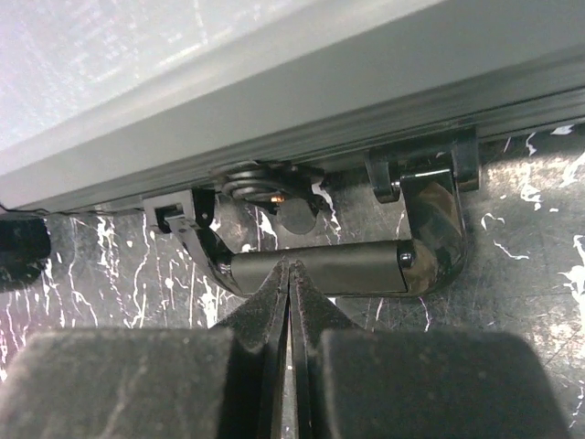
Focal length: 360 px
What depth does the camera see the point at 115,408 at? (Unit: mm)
Looks like 30 mm.
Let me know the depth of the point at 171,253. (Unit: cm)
Close to 24.2 cm.
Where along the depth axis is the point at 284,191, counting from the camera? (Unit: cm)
14.0 cm from the camera.
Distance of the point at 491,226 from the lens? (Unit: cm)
I'd estimate 14.6 cm.
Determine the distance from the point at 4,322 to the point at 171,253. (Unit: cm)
Roughly 27.7 cm in a straight line.
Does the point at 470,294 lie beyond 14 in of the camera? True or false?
False.
